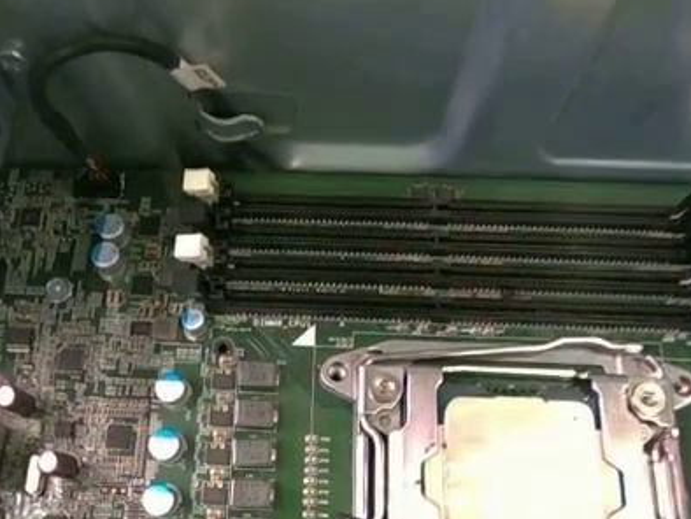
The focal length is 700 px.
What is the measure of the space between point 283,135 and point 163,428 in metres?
0.091

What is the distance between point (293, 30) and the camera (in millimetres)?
166

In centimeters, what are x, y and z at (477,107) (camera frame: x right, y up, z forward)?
(3.5, 4.1, 19.3)

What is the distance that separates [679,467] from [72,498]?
0.160 meters

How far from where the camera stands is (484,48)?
6.73 inches

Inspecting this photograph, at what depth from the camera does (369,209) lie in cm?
21.3

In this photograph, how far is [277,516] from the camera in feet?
0.587

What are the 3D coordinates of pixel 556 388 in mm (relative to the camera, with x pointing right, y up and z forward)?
(57, -35, 192)

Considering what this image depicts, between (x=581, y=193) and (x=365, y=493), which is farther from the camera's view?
(x=581, y=193)

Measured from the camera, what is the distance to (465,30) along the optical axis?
16.5cm

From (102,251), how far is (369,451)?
0.094 meters

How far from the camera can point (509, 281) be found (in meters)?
0.206

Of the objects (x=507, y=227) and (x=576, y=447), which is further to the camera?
(x=507, y=227)

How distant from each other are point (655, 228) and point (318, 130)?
0.339ft

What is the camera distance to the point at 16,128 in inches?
7.48

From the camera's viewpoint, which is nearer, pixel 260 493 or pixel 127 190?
pixel 260 493

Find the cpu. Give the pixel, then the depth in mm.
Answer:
(516, 481), 179 mm

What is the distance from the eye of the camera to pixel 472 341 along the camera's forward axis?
7.87 inches
